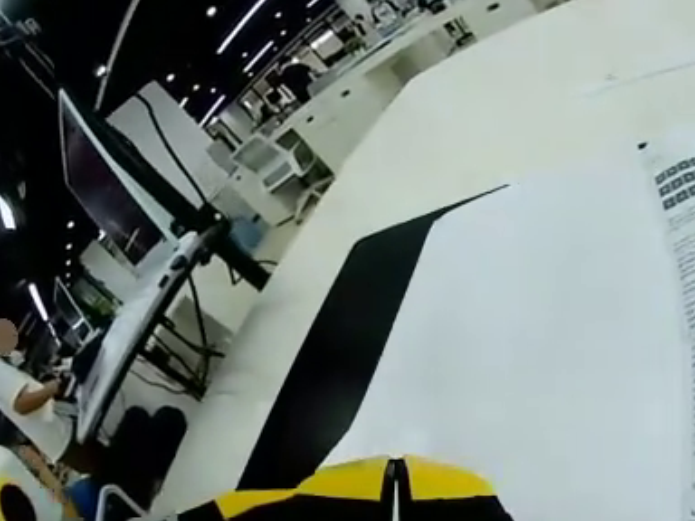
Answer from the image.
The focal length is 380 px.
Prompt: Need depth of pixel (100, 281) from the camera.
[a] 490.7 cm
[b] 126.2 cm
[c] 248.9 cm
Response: a

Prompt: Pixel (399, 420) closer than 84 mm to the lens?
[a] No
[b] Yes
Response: a

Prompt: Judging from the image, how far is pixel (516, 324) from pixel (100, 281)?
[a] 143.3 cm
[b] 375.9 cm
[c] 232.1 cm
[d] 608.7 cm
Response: d

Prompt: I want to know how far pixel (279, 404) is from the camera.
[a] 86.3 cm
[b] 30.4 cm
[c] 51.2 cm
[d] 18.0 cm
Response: b

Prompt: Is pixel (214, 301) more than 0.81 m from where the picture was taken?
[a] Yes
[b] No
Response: a

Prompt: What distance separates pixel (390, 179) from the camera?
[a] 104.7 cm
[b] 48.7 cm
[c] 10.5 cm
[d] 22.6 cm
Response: b

